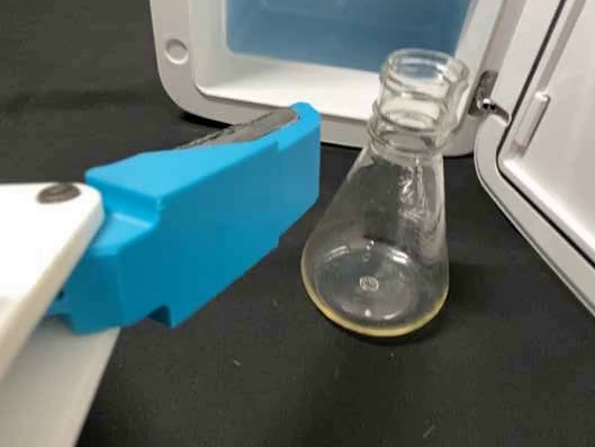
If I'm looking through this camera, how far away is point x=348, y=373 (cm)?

25.1 centimeters.

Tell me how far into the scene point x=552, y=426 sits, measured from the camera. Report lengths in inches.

9.5 inches.

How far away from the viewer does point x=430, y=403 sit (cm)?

24.4 centimeters.

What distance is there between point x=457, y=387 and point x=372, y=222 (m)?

0.093 meters.

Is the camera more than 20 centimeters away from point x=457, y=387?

Yes.

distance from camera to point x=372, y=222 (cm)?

24.2 centimeters.

